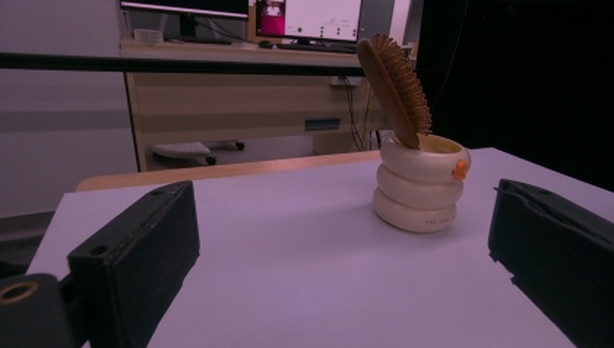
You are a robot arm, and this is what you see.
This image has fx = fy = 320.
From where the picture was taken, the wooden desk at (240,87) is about 146cm away.
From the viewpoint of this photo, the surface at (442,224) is 37cm away.
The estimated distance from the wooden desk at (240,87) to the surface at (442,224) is 127cm.
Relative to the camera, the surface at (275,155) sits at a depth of 222cm.
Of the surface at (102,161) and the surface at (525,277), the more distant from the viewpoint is the surface at (102,161).
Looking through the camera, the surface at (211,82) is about 140cm away.
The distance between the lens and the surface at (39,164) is 123cm.
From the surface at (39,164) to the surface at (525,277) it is 159cm.
